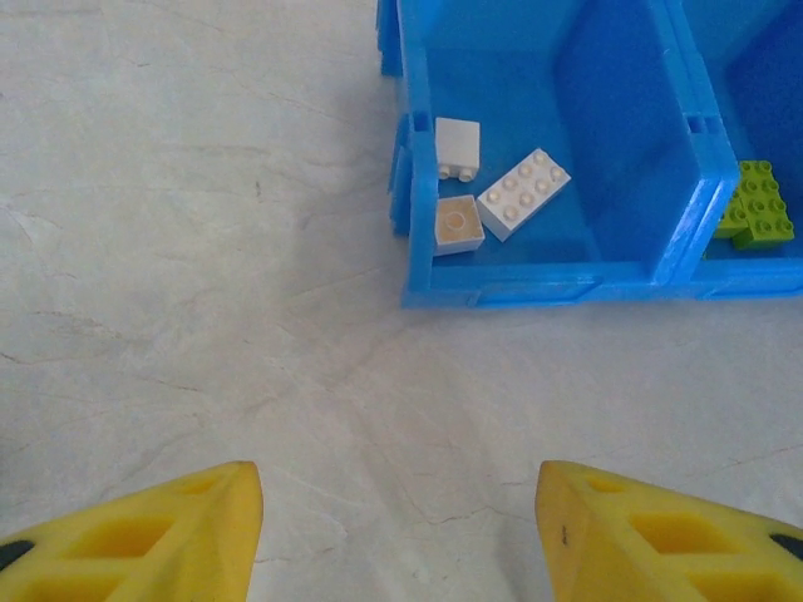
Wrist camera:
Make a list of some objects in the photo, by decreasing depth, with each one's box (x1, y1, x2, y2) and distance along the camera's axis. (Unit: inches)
- blue plastic bin: [679, 0, 803, 297], 15.1 in
- white toy brick: [435, 118, 481, 182], 13.5 in
- green toy brick: [733, 161, 794, 250], 13.4 in
- green toy brick: [714, 191, 749, 238], 13.4 in
- white toy brick: [477, 149, 571, 242], 13.1 in
- white toy brick: [434, 196, 484, 256], 12.5 in
- blue plastic bin: [378, 0, 755, 307], 11.9 in

